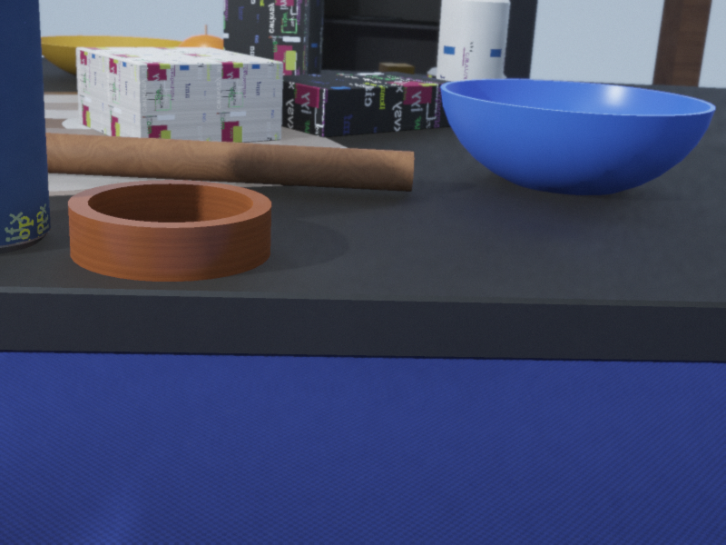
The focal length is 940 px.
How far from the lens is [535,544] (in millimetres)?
1538

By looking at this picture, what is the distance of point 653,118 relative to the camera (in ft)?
1.807

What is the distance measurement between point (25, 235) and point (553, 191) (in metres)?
0.332

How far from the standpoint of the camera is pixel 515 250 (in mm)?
479

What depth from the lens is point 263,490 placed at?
1.654 m

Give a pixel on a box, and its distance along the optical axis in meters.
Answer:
(180, 94), 0.682 meters

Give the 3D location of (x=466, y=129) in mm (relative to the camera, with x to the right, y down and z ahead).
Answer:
(66, -92, 601)

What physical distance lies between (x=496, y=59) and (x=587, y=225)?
40.7 centimetres

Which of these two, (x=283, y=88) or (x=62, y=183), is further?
(x=283, y=88)

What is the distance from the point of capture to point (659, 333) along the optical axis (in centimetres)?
41.7

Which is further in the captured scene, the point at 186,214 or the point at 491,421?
the point at 491,421

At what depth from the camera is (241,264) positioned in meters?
0.419

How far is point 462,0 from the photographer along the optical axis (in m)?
0.881

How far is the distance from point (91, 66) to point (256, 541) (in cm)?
97.6

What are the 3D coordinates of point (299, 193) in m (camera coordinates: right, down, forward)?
(-0.039, -0.048, 0.573)

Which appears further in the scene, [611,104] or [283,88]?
[283,88]

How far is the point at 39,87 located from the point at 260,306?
147mm

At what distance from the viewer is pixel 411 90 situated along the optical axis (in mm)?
814
